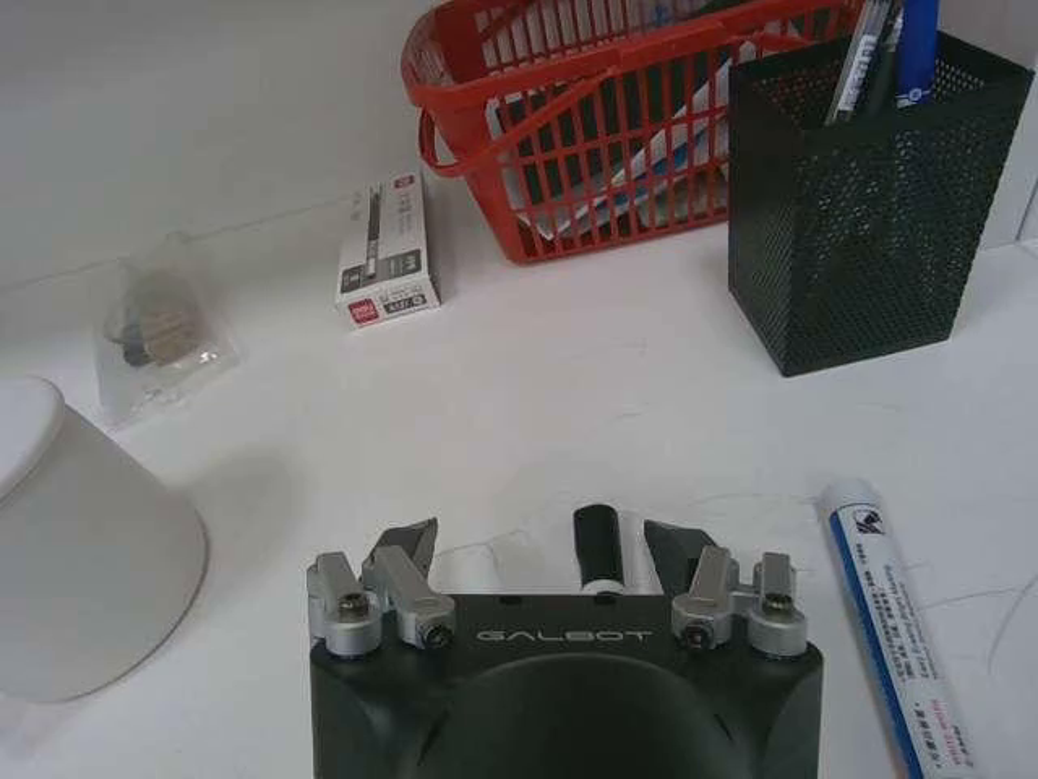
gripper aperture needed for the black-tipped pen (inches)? Approx. 0.6 inches
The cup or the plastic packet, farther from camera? The plastic packet
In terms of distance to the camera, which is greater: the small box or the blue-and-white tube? The small box
